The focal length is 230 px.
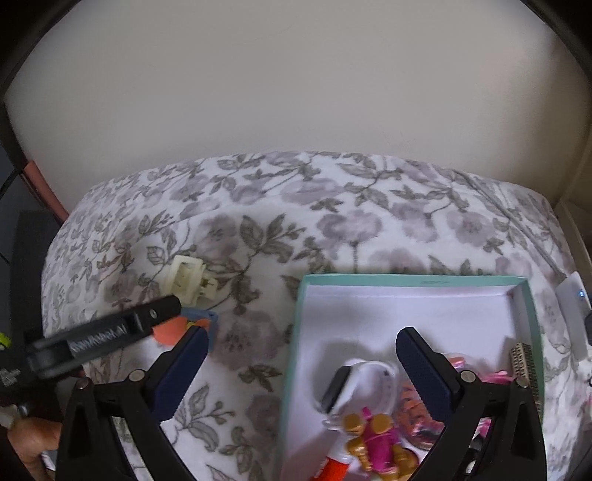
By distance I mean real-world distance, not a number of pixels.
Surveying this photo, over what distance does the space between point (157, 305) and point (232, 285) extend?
9.3 centimetres

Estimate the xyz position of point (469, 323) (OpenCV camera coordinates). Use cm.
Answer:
(15.6, 5.8, 16.2)

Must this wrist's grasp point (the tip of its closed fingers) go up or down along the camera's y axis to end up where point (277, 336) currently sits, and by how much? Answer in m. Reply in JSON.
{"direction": "down", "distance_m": 0.029}

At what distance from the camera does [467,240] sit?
0.692 feet

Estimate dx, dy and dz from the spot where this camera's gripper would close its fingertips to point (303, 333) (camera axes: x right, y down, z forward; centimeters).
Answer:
(0.2, 2.5, 5.5)

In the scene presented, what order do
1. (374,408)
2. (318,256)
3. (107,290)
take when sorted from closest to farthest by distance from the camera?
1. (374,408)
2. (318,256)
3. (107,290)

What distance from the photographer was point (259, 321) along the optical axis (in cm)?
19.9

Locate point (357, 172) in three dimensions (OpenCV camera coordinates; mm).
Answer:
(80, -123, 295)

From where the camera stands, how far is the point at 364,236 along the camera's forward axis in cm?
23.4

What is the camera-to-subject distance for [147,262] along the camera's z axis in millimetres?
262

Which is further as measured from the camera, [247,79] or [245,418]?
[247,79]

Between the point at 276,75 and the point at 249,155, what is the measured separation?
15.0 centimetres

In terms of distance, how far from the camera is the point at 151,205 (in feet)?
1.115

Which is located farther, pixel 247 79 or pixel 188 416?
pixel 247 79

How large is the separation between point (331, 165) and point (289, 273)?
0.606 ft

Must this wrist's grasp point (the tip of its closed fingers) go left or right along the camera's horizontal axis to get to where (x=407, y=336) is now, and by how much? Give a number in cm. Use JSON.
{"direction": "right", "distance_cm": 4.8}

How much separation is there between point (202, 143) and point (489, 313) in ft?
1.708

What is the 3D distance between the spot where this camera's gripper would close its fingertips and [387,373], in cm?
7.9

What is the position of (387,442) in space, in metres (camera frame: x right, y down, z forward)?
(0.050, 0.103, 0.091)

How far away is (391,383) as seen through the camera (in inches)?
5.41

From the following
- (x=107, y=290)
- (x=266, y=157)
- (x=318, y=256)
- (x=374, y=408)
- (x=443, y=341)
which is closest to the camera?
(x=374, y=408)

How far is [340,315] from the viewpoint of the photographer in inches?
7.46

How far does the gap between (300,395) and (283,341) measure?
0.162ft

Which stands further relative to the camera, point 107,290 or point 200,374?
point 107,290

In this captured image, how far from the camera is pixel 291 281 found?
21.7 centimetres

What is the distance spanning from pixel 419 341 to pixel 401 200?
0.709 ft

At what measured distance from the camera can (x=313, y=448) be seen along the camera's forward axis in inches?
5.10
